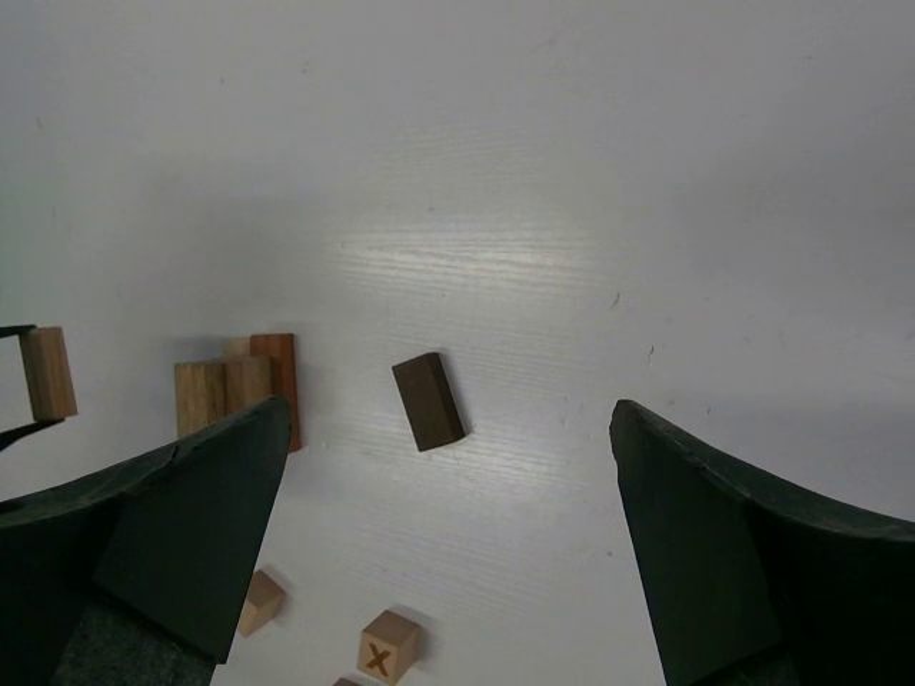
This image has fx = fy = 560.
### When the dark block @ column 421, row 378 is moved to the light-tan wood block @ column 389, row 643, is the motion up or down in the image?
down

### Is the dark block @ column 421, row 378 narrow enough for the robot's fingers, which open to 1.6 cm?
Nope

